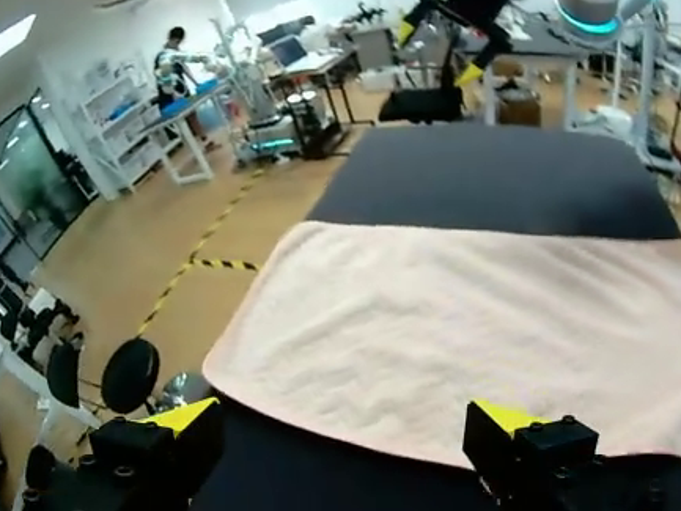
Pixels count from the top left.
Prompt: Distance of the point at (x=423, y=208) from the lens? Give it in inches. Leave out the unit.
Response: 20.7

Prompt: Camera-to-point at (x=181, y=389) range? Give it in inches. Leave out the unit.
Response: 45.6

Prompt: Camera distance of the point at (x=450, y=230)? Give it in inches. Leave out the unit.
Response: 18.6

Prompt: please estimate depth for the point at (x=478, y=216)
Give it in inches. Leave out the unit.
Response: 19.0

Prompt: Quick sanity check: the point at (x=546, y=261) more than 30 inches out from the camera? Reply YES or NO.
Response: NO

